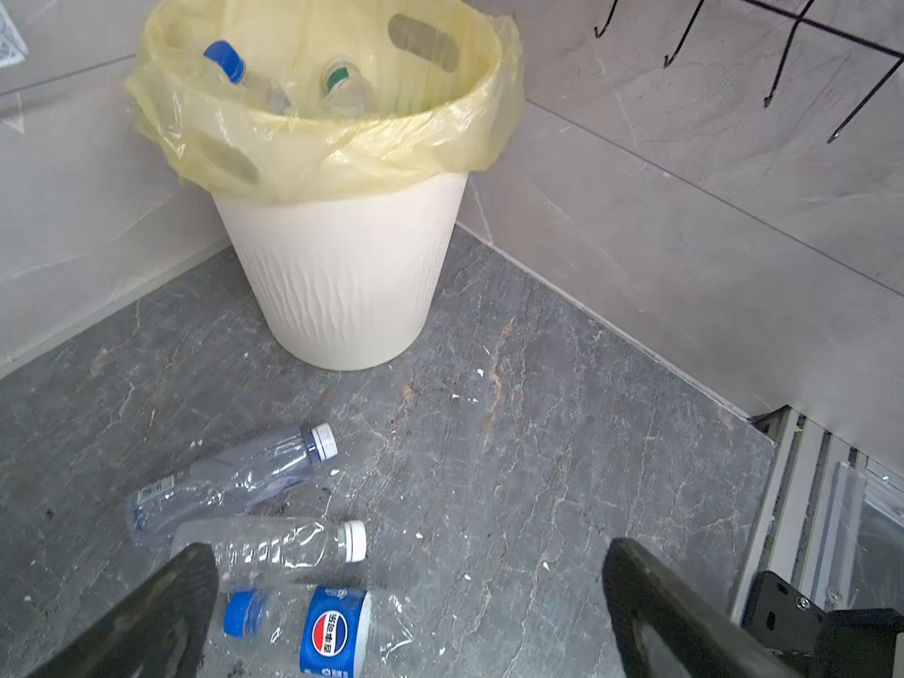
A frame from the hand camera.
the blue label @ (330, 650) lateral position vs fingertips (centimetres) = 5.9 to the left
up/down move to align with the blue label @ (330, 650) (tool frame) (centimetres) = 23.9 down
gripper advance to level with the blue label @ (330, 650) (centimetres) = 10.9
